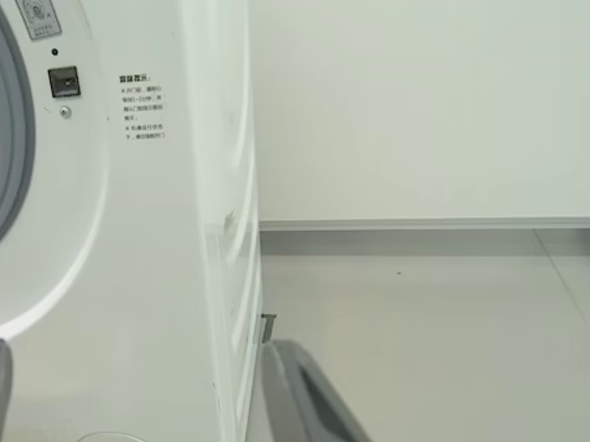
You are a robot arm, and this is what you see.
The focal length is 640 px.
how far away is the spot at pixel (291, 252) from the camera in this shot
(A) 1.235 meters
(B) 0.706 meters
A
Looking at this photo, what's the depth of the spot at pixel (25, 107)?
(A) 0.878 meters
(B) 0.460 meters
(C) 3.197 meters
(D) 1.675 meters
B
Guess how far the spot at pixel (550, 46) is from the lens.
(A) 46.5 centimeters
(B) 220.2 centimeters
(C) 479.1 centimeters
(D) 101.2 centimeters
D
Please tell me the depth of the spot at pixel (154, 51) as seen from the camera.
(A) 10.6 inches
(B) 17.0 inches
B
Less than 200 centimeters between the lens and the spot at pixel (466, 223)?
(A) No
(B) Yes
B
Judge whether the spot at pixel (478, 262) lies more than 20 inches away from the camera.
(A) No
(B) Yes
B
